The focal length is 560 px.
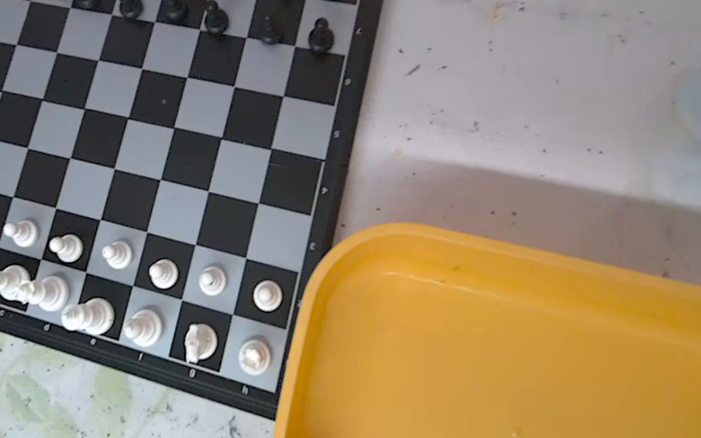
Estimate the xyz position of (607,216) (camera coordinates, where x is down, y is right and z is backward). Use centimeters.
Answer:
(-0.3, 13.8, -36.6)

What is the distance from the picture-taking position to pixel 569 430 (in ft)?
1.122

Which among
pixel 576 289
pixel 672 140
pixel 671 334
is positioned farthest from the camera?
pixel 672 140

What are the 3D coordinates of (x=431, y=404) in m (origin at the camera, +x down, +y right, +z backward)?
(0.096, 0.039, -0.338)

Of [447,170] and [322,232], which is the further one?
[447,170]

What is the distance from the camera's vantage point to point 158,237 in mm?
329

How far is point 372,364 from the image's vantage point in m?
0.339

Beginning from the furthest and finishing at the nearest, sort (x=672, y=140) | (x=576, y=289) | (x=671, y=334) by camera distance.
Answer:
1. (x=672, y=140)
2. (x=671, y=334)
3. (x=576, y=289)

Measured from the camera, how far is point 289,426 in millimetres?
278

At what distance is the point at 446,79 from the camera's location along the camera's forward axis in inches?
14.69

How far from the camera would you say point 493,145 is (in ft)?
1.208

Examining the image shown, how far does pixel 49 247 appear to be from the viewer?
1.065 ft

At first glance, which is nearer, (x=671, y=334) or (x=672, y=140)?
(x=671, y=334)

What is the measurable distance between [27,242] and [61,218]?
0.025 m

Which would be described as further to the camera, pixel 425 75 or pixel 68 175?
pixel 425 75

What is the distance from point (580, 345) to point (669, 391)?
45 millimetres

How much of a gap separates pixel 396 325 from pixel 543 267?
0.283 feet

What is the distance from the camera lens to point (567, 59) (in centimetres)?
37.9

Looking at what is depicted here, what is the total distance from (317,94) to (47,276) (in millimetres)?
200

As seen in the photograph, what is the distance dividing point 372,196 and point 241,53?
11.8 cm

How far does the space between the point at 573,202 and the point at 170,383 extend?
0.253m

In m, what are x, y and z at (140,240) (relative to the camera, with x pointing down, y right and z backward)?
(0.013, -0.130, -0.329)

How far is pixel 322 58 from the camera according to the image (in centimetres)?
35.4
